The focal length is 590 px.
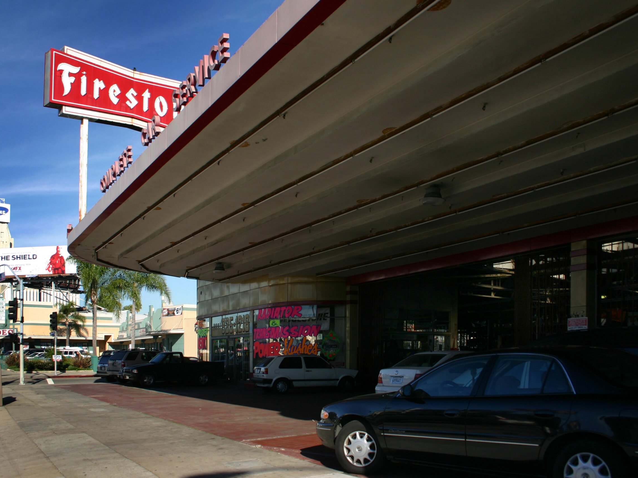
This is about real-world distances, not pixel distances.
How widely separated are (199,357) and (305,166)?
78.2 feet

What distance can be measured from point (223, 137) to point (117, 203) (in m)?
6.38

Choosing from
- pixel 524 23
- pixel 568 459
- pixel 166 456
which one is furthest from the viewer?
pixel 166 456

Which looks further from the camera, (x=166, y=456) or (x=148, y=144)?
(x=148, y=144)

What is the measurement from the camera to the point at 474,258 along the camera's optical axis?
20.3 metres

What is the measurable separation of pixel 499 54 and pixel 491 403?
4806mm

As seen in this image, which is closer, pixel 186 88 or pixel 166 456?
pixel 166 456

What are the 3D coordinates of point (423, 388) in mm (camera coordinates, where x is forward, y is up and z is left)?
(7298, -1861, -1299)

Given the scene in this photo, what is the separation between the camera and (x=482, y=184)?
13358 mm

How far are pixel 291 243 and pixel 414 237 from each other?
4.54m

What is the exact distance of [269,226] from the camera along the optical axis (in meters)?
18.5

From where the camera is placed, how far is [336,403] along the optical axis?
832cm

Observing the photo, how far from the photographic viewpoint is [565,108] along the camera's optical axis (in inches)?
380

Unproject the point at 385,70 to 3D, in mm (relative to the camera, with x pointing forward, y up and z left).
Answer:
(9091, 2600, -1025)

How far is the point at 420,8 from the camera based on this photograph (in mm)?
7528

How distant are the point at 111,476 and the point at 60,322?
2738 inches

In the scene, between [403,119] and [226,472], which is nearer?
[226,472]

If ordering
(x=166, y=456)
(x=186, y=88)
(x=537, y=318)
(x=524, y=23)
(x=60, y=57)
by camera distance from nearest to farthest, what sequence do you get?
(x=524, y=23) → (x=166, y=456) → (x=186, y=88) → (x=537, y=318) → (x=60, y=57)

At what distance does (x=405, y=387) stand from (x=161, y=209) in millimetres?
11796

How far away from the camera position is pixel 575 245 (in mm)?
16420

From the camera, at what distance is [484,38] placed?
7881 millimetres

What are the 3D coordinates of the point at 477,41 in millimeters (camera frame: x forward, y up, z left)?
(7967, 2682, -2152)

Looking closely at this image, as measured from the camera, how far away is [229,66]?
404 inches
